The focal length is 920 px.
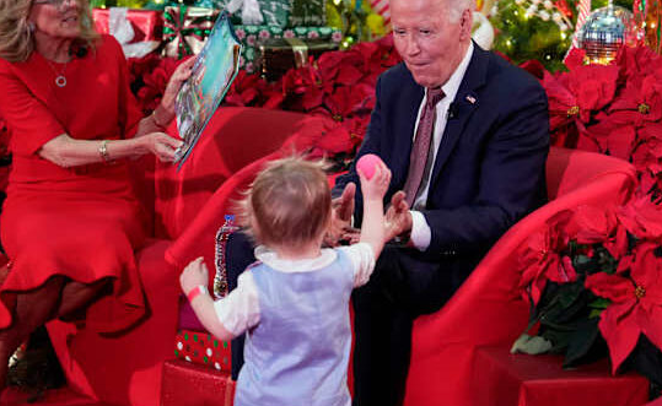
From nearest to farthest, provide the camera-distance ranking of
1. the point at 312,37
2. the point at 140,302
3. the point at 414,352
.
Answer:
the point at 414,352, the point at 140,302, the point at 312,37

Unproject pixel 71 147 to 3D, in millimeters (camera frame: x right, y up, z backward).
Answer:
(-856, 183, -3061)

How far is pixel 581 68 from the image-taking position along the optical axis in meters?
2.91

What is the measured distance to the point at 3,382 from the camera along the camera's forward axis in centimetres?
302

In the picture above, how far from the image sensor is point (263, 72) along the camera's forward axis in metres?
4.30

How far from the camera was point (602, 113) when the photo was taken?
278 centimetres

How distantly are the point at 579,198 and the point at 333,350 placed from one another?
0.77 metres

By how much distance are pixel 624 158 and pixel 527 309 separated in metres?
0.67

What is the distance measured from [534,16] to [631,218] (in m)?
3.91

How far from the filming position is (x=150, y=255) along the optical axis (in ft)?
10.2

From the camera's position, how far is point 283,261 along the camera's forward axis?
1.91 meters

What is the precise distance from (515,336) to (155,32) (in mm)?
3482

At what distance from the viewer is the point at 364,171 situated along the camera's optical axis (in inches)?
80.9

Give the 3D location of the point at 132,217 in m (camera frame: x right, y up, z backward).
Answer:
(-0.69, -0.05, -3.21)

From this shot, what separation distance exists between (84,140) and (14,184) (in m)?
0.31

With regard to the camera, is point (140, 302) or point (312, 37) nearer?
point (140, 302)

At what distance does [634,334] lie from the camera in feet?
6.18

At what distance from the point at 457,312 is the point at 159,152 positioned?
1095 mm

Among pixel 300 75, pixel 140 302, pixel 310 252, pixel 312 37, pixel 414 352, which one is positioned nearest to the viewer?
pixel 310 252

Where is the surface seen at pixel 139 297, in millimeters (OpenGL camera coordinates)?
(-623, -307, -3021)

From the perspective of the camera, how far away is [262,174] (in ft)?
6.26

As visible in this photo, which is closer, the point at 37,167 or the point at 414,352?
the point at 414,352

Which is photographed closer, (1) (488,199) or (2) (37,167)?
(1) (488,199)
